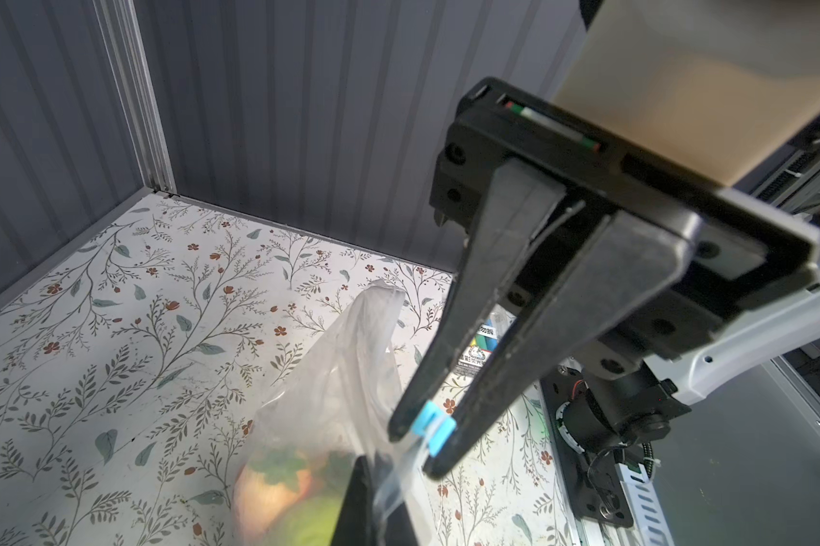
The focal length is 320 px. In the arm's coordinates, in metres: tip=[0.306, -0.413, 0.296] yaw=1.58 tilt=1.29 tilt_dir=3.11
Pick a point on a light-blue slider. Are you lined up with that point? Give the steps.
Light-blue slider: pixel (433, 429)
Spot straight below the gripper: (368, 475)
Offset right in the image: about 0.013 m
Offset up in the image: about 0.004 m
Image right, in the arm's axes = (cos(yaw), sin(yaw)) = (cos(1.58), sin(1.58)) = (-0.009, 1.000)
Image up, in the arm's axes = (-sin(yaw), cos(yaw)) = (-1.000, -0.009)
Move = offset right * image right + offset up * image up = 0.013 * (-0.009, 1.000) + 0.004 * (-1.000, -0.009) = (-0.004, 0.013) m
New position = tip + move = (0.306, -0.413) + (-0.004, 0.013) = (0.302, -0.400) m
Distance to move = sqrt((-0.004)^2 + 0.013^2) = 0.014 m
Lined up (within 0.02 m)? 0.014 < 0.02, so yes
